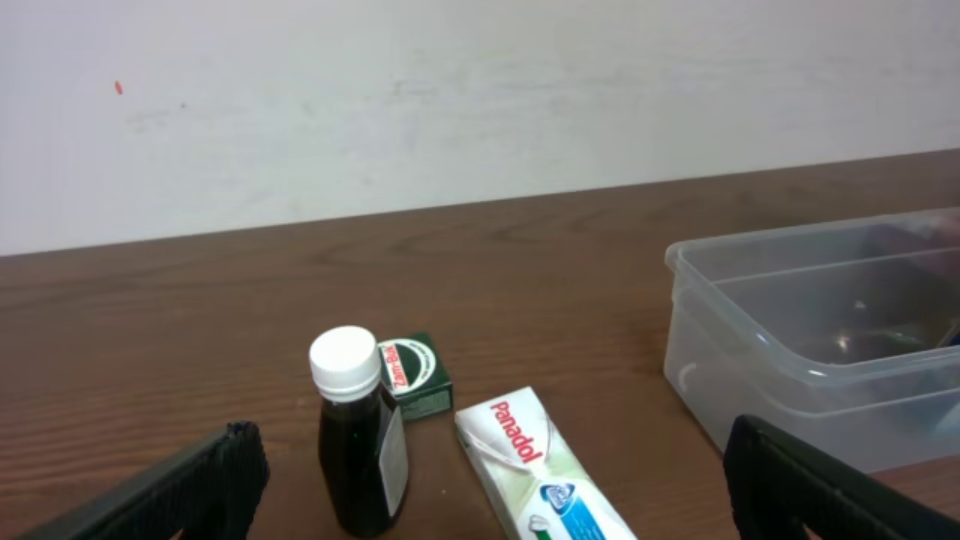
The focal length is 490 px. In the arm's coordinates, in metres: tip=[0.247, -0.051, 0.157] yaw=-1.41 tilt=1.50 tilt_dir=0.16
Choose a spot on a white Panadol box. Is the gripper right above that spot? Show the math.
White Panadol box: at (548, 501)
Spot straight below the gripper: below the picture
Gap right in the picture ≈ 0.031 m
Gap up in the picture ≈ 0.081 m
Picture right, in the arm's axes = (cos(yaw), sin(yaw)) = (cos(-1.41), sin(-1.41)) = (0.160, -0.987)
Picture up, in the arm's axes = (-sin(yaw), cos(yaw)) = (0.987, 0.160)
Move = gap right × picture right + gap up × picture up = 0.031 × (0.160, -0.987) + 0.081 × (0.987, 0.160) = (0.085, -0.018) m
New position = tip + move = (0.247, -0.051) + (0.085, -0.018) = (0.332, -0.069) m
Distance to move = √(0.085² + (-0.018)²) = 0.087 m
Lined up (within 0.02 m)? 0.087 ≥ 0.02, so no
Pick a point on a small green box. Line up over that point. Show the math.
Small green box: at (417, 383)
Spot straight below the gripper: below the picture
Gap right in the picture ≈ -0.042 m
Gap up in the picture ≈ 0.169 m
Picture right, in the arm's axes = (cos(yaw), sin(yaw)) = (cos(-1.41), sin(-1.41)) = (0.160, -0.987)
Picture up, in the arm's axes = (-sin(yaw), cos(yaw)) = (0.987, 0.160)
Move = gap right × picture right + gap up × picture up = -0.042 × (0.160, -0.987) + 0.169 × (0.987, 0.160) = (0.160, 0.068) m
New position = tip + move = (0.247, -0.051) + (0.160, 0.068) = (0.407, 0.017) m
Distance to move = √(0.160² + 0.068²) = 0.174 m
Lined up to begin with (within 0.02 m)? 0.174 ≥ 0.02, so no
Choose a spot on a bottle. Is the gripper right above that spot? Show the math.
Bottle: at (362, 447)
Spot straight below the gripper: below the picture
Gap right in the picture ≈ -0.054 m
Gap up in the picture ≈ 0.084 m
Picture right, in the arm's axes = (cos(yaw), sin(yaw)) = (cos(-1.41), sin(-1.41)) = (0.160, -0.987)
Picture up, in the arm's axes = (-sin(yaw), cos(yaw)) = (0.987, 0.160)
Move = gap right × picture right + gap up × picture up = -0.054 × (0.160, -0.987) + 0.084 × (0.987, 0.160) = (0.074, 0.067) m
New position = tip + move = (0.247, -0.051) + (0.074, 0.067) = (0.321, 0.016) m
Distance to move = √(0.074² + 0.067²) = 0.100 m
Lined up (within 0.02 m)? 0.100 ≥ 0.02, so no
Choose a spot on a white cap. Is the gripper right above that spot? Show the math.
White cap: at (345, 354)
Spot straight below the gripper: below the picture
Gap right in the picture ≈ -0.058 m
Gap up in the picture ≈ 0.096 m
Picture right, in the arm's axes = (cos(yaw), sin(yaw)) = (cos(-1.41), sin(-1.41)) = (0.160, -0.987)
Picture up, in the arm's axes = (-sin(yaw), cos(yaw)) = (0.987, 0.160)
Move = gap right × picture right + gap up × picture up = -0.058 × (0.160, -0.987) + 0.096 × (0.987, 0.160) = (0.085, 0.073) m
New position = tip + move = (0.247, -0.051) + (0.085, 0.073) = (0.332, 0.022) m
Distance to move = √(0.085² + 0.073²) = 0.112 m
Lined up (within 0.02 m)? 0.112 ≥ 0.02, so no
